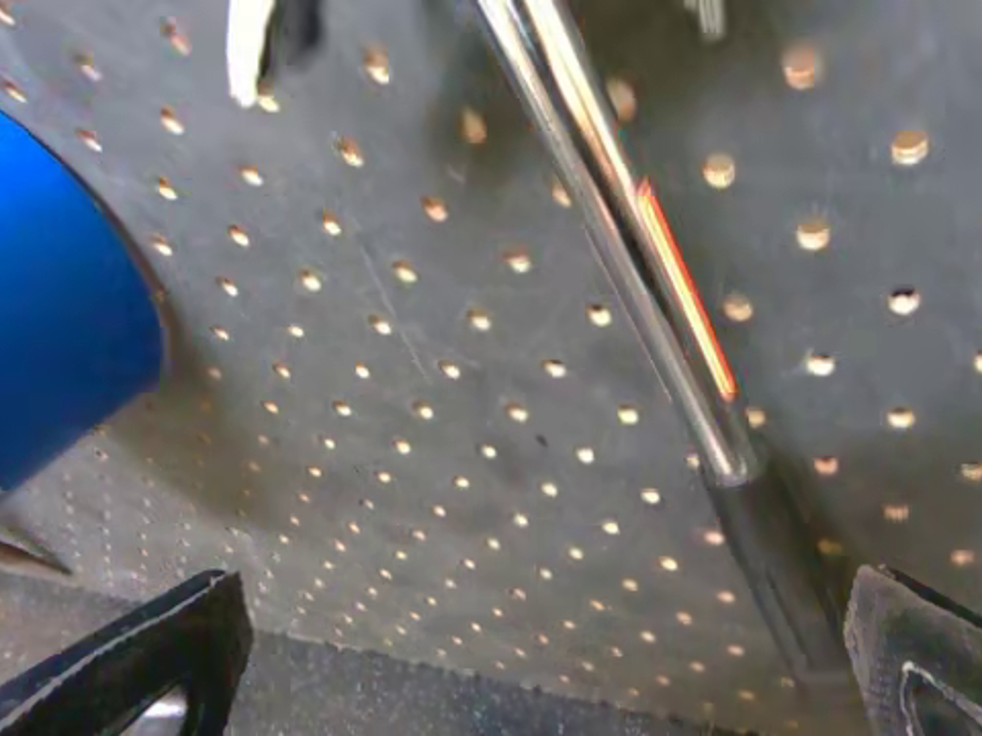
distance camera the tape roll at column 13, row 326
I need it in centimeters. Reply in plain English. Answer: Roughly 14.6 centimetres.
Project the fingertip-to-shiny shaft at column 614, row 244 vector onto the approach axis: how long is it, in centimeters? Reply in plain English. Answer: It's 4.4 centimetres.
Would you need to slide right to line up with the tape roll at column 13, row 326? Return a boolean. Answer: False
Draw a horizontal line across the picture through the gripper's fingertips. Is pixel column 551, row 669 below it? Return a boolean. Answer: True.
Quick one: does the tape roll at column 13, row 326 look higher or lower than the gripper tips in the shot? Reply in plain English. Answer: The tape roll at column 13, row 326 is higher in the shot.
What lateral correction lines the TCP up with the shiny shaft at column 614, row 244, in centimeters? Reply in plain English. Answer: Just about 0.7 centimetres to the right.
